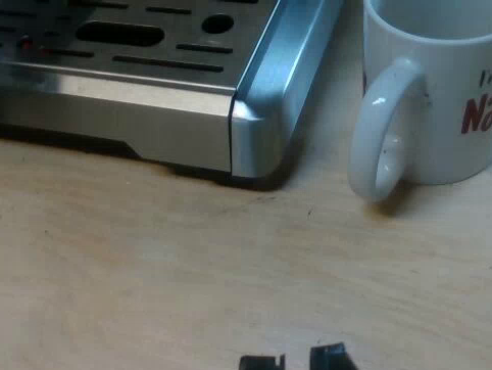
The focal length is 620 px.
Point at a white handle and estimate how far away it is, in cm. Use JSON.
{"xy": [377, 169], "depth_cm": 29.9}
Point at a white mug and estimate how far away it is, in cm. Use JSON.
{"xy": [442, 58], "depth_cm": 28.1}
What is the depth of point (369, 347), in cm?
29.7
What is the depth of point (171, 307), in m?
0.319
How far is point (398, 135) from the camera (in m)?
0.325
